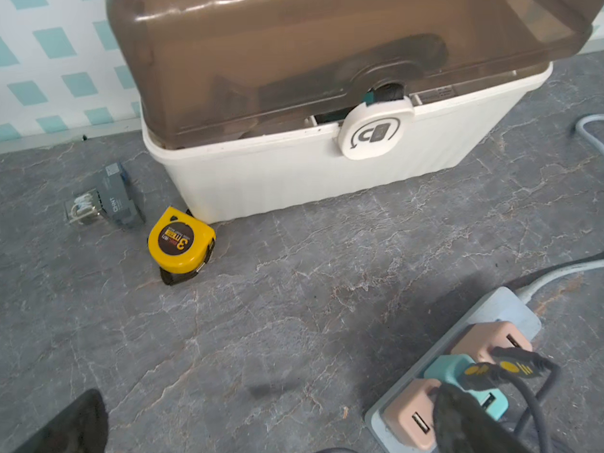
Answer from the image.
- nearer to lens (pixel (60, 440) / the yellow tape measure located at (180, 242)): pixel (60, 440)
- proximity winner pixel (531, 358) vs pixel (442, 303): pixel (531, 358)
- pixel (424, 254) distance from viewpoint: 13.9 in
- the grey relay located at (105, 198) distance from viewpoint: 12.5 in
